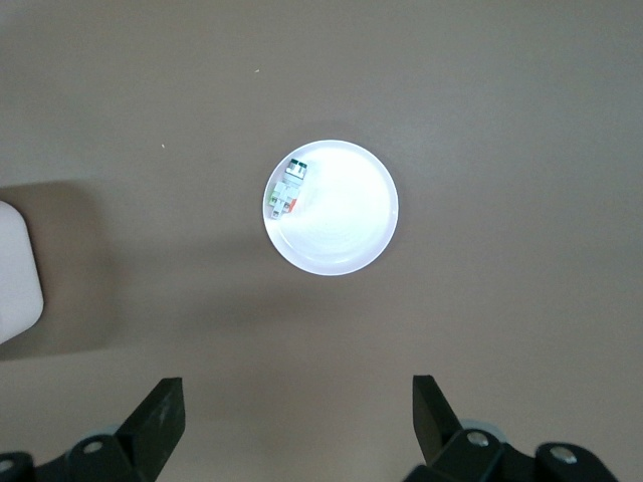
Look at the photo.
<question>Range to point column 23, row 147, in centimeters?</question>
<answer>From the lens, point column 23, row 147 is about 54.9 cm away.</answer>
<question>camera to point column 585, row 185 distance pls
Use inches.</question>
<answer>Point column 585, row 185 sits 20.8 in from the camera.</answer>
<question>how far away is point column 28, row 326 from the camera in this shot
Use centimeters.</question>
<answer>Along the camera's viewing axis, point column 28, row 326 is 55.8 cm out.</answer>
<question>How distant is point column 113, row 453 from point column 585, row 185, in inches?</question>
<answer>The vector from point column 585, row 185 to point column 113, row 453 has a length of 24.0 in.</answer>
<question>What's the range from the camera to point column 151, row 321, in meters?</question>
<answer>From the viewpoint of this photo, point column 151, row 321 is 0.579 m away.</answer>
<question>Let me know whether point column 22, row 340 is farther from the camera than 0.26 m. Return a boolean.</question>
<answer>True</answer>
